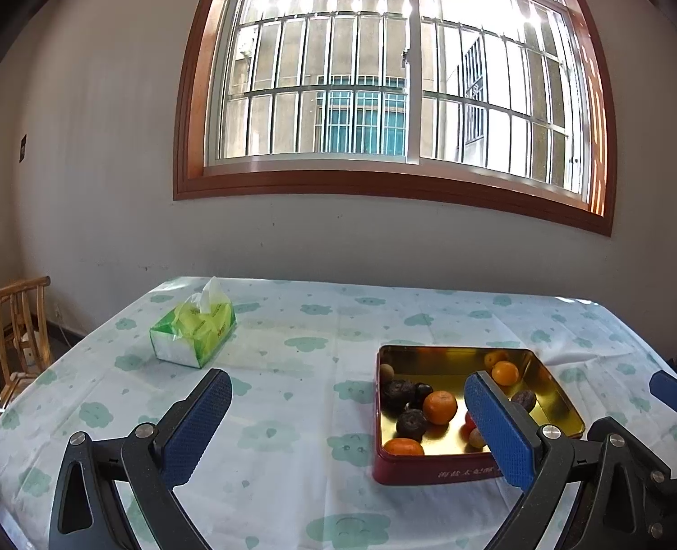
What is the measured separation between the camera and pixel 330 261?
2.619 ft

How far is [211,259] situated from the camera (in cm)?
84.3

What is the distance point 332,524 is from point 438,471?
0.103 meters

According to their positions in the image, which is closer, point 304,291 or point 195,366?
point 195,366

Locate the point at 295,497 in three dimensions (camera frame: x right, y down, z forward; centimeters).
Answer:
(-4.1, 19.6, 18.6)

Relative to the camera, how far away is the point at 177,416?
0.069 metres

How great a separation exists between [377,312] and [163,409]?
1.392ft

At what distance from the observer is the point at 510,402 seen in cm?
7.7

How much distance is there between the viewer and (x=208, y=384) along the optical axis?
0.291 ft

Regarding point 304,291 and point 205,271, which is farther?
point 205,271

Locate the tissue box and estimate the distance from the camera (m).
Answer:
(192, 332), 0.354 m

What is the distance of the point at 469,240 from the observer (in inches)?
28.74

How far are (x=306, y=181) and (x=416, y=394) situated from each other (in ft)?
2.021

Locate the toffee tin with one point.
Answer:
(436, 469)

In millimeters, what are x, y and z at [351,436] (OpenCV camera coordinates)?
(13, 173, 262)

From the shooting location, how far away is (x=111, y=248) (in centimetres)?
87.9

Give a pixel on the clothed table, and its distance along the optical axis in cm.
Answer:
[301,346], 42.9 cm

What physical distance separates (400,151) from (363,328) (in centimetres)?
64.7

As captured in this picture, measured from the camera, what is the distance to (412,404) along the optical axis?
0.302 metres
